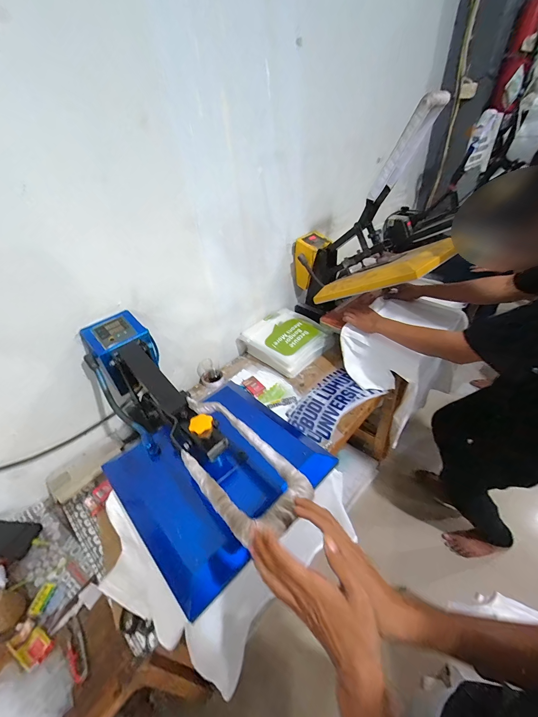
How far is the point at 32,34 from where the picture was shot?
1.691ft

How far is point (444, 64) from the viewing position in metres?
1.266

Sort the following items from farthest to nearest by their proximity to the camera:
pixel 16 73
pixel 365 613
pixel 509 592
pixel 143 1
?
pixel 509 592
pixel 143 1
pixel 16 73
pixel 365 613

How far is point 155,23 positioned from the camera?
0.611m

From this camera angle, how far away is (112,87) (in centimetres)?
60.4

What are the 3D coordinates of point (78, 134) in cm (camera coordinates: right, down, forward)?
(-39.3, -46.0, 61.1)

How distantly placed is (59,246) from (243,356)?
73.1 cm

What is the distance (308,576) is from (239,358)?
0.955 meters

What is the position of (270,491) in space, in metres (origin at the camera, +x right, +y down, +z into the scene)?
(0.004, 0.281, 0.627)

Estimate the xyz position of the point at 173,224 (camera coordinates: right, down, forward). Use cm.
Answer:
(-26.5, -37.2, 82.3)

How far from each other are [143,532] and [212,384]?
0.606m

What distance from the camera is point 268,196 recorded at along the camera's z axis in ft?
3.340

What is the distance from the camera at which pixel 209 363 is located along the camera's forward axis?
3.579 feet

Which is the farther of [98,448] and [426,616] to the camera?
[98,448]

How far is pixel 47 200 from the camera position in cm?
63.2

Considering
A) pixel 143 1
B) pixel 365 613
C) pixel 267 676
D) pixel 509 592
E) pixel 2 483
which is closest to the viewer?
pixel 365 613

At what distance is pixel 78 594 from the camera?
67.4 centimetres

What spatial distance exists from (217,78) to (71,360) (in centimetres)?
80.3

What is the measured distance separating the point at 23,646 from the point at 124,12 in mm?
1269

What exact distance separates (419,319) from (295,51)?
1.002 meters

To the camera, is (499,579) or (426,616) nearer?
(426,616)

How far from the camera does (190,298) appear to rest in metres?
0.967
